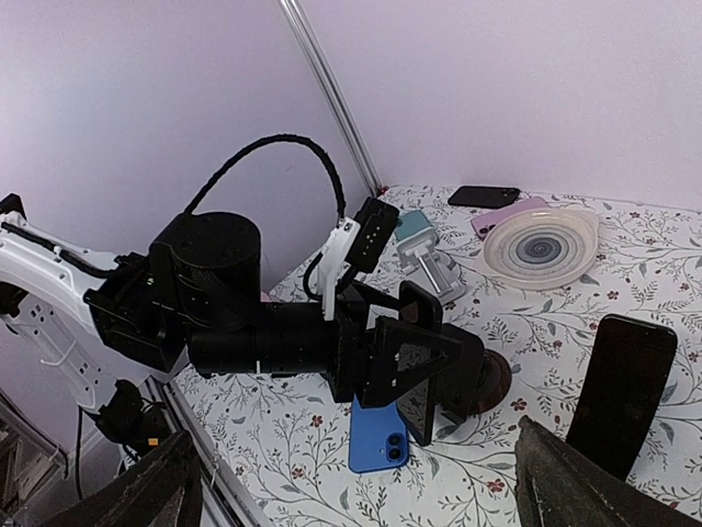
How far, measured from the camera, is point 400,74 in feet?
2.347

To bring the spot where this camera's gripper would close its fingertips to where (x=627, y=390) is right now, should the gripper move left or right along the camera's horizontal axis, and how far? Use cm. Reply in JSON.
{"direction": "right", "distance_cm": 22.1}

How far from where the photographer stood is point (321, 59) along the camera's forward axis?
2.694 ft

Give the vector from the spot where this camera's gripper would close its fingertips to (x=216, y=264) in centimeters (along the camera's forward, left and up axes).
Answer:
(11.1, 7.9, 5.1)

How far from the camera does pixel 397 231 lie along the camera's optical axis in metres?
0.755

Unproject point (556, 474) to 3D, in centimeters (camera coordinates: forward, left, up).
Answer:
(6.9, -4.9, -5.1)

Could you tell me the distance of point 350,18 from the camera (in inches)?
27.16

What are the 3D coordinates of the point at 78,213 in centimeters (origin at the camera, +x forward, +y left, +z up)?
(56.9, 51.5, 8.9)

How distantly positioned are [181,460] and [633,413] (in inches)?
12.53

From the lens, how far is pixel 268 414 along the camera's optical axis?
1.649 feet

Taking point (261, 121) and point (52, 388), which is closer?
point (52, 388)

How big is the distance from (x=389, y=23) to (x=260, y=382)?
2.322 ft

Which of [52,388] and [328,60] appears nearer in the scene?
[52,388]

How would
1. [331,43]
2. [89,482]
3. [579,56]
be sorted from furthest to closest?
[331,43] → [89,482] → [579,56]

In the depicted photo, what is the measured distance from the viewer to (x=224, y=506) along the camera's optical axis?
1.281 ft

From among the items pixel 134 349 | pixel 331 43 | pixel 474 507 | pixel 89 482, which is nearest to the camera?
pixel 134 349

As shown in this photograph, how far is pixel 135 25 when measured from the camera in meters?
0.553

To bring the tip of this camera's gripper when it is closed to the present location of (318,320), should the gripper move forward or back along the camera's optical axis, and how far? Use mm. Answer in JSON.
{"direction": "forward", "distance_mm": 180}

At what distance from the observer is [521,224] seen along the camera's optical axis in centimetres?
58.8

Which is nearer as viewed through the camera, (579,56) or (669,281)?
(669,281)

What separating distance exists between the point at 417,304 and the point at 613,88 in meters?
0.476

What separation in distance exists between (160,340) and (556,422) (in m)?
0.377

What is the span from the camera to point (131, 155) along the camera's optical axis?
2.019ft

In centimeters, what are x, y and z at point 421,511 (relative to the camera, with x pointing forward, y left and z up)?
(31.0, -6.9, -24.8)

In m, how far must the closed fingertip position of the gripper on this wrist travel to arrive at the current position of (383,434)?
0.341

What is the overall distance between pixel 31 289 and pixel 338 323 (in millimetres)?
297

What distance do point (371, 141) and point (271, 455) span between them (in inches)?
29.60
